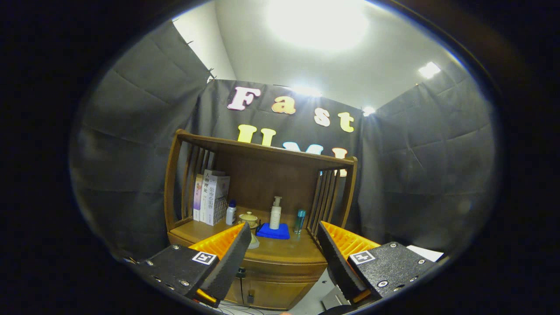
how much farther is the surface at (182, 93) compared to the surface at (271, 235)
A: 13 in B: 8 in
=> A
i need the depth for the surface at (238, 152)
A: 21 in B: 9 in C: 6 in D: 14 in
=> A
How much distance separates the camera from the surface at (220, 191)?
A: 11 in B: 22 in
=> B
